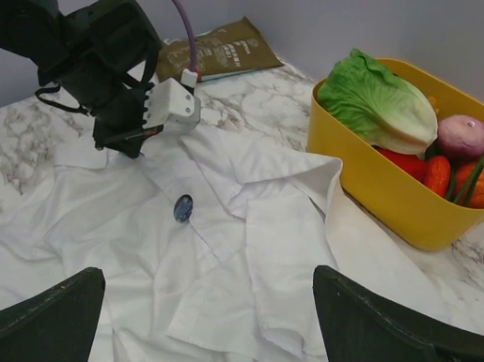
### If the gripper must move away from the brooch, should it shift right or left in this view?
right

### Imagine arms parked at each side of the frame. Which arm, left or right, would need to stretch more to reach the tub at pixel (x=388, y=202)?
left

